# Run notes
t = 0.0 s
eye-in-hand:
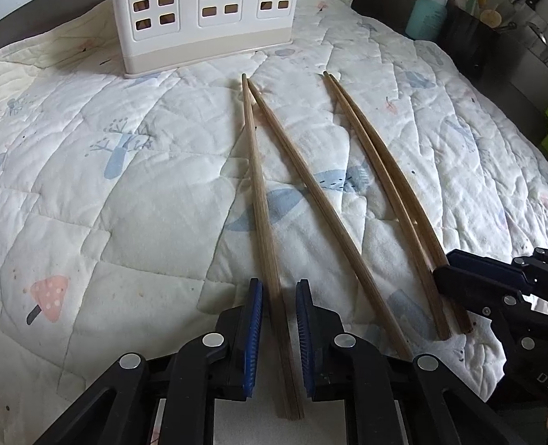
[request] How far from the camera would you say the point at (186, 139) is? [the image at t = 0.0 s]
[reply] Approx. 6.7 inches
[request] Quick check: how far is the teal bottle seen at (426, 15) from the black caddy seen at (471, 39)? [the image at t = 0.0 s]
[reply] Approx. 3.9 inches
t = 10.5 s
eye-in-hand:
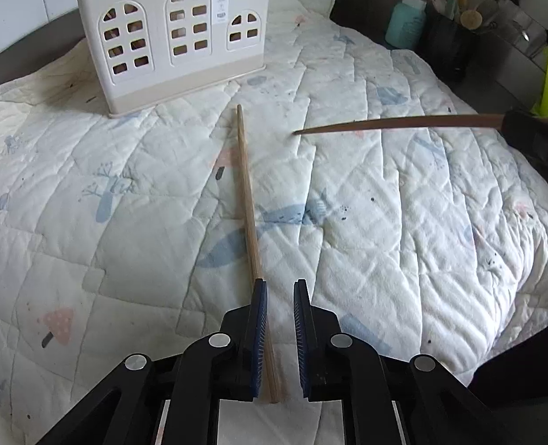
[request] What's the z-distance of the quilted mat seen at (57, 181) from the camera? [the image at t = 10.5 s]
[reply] Approx. 7.4 inches
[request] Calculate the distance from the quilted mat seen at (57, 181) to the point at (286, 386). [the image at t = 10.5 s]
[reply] Approx. 9.7 inches
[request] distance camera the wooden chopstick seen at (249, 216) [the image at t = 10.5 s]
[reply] Approx. 7.2 inches
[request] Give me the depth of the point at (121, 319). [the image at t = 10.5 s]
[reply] Approx. 5.5 inches
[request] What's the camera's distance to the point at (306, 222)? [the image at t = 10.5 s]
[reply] Approx. 7.3 inches
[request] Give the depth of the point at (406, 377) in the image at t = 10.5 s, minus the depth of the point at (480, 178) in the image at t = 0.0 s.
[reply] -4.8 inches
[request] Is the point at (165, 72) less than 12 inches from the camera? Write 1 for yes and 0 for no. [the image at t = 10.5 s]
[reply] 1
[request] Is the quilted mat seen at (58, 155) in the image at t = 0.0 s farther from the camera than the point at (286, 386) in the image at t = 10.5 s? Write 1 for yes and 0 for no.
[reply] 1
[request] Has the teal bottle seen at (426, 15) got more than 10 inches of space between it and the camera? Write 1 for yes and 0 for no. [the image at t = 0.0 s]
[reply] 1
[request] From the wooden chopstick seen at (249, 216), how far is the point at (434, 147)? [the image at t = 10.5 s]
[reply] Approx. 8.1 inches
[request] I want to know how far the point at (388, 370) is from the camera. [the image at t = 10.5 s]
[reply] Approx. 2.7 inches
